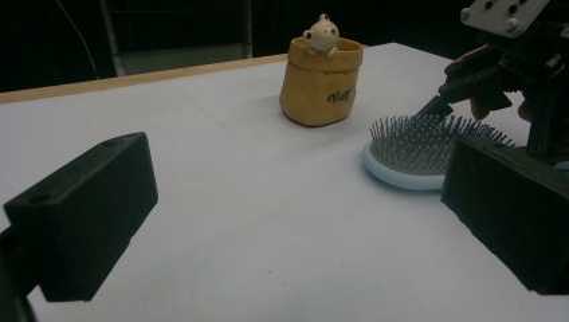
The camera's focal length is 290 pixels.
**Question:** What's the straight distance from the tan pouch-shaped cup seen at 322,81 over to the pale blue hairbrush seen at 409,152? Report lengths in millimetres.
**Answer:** 107

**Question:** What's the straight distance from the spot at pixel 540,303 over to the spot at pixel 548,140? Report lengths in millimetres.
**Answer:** 99

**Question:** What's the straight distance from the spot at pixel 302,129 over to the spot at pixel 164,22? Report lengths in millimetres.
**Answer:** 1560

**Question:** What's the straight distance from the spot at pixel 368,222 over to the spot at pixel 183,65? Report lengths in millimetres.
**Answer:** 1736

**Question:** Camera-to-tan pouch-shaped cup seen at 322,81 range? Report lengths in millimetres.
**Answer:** 281

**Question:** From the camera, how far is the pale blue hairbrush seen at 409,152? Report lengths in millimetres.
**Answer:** 232

